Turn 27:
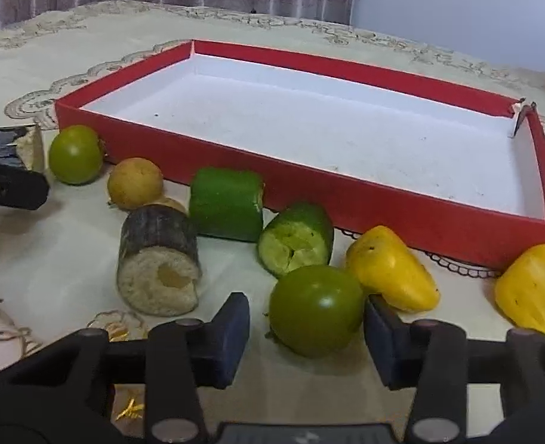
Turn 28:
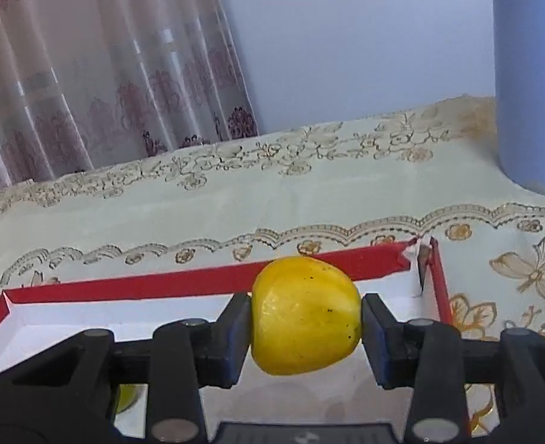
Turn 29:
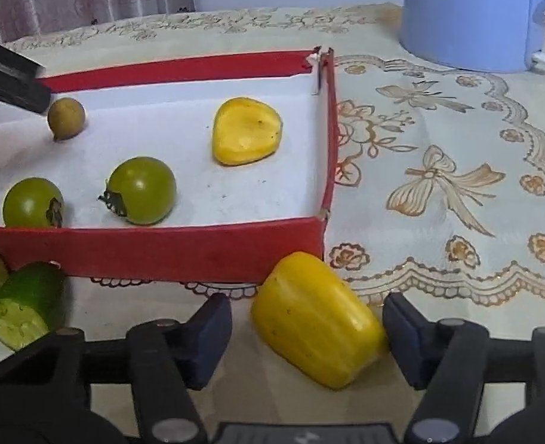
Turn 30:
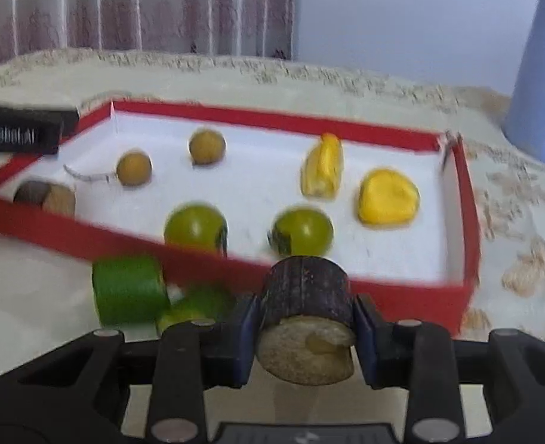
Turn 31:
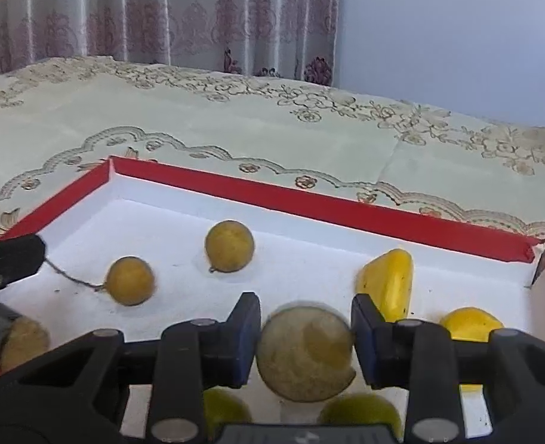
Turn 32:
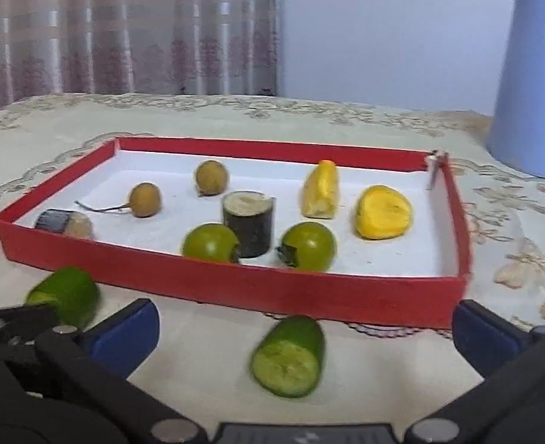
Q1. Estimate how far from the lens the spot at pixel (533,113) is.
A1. 15.9 inches or so.

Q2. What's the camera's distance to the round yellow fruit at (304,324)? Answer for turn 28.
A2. The depth is 4.8 inches.

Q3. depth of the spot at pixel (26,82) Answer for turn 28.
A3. Around 35.7 inches.

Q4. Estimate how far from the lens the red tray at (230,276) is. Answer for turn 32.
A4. Maybe 9.1 inches.

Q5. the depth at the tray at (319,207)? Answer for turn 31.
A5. Approximately 10.9 inches.

